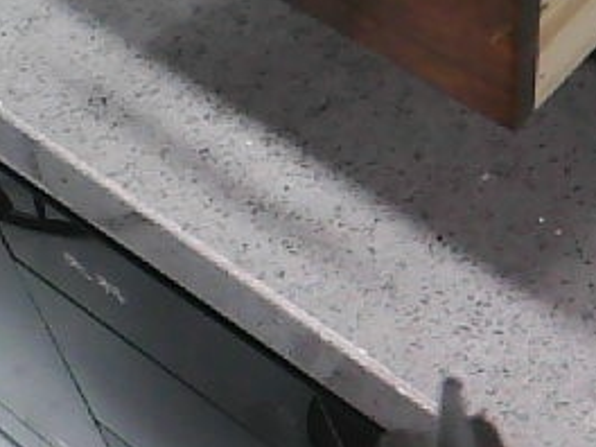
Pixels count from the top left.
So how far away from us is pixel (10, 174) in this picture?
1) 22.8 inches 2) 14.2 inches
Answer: 1
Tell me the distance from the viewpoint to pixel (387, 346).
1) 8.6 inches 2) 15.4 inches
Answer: 2
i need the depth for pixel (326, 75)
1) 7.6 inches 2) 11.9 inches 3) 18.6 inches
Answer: 3
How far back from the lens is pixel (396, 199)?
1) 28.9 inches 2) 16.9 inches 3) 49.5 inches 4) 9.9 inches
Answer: 2
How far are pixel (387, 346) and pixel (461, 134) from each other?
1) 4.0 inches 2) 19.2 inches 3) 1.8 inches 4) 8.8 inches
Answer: 1
